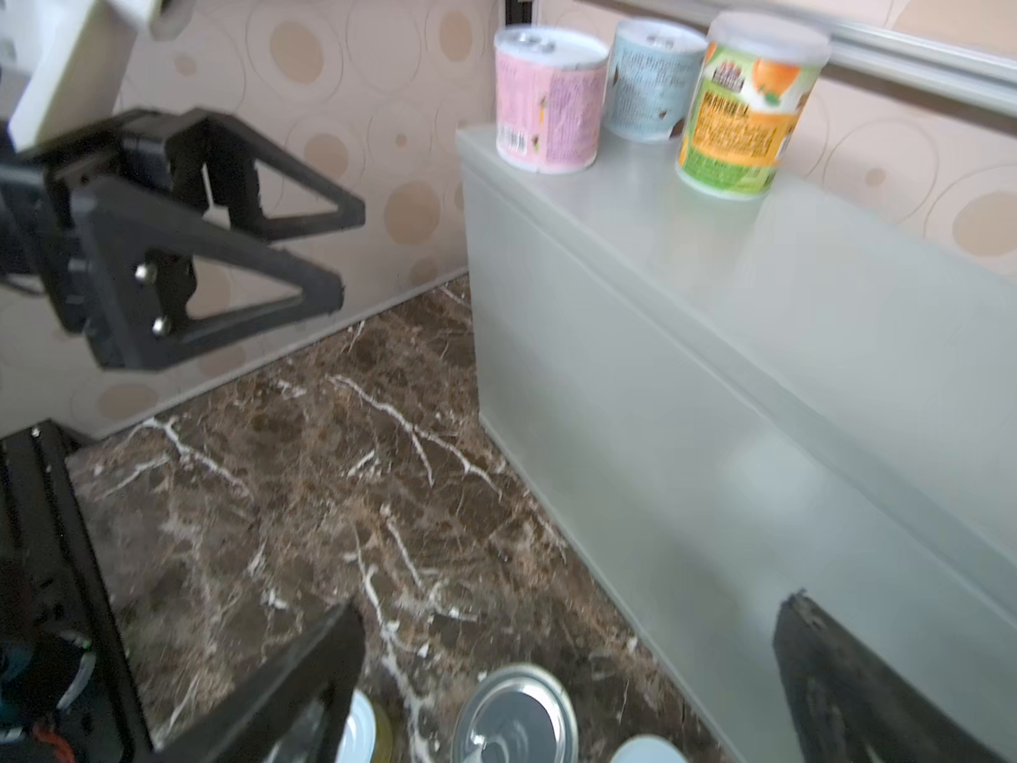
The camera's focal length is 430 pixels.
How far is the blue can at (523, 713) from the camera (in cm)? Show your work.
Physical size: about 7.9 cm
Edge pixels: (460, 713), (574, 713)
Size in the image = 574 - 460 = 114 px
Distance from the camera = focal length * physical size / size in the image = 430 * 7.9 / 114 = 29.8 cm
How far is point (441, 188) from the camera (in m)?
0.742
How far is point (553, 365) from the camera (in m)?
0.357
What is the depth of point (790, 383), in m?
0.193
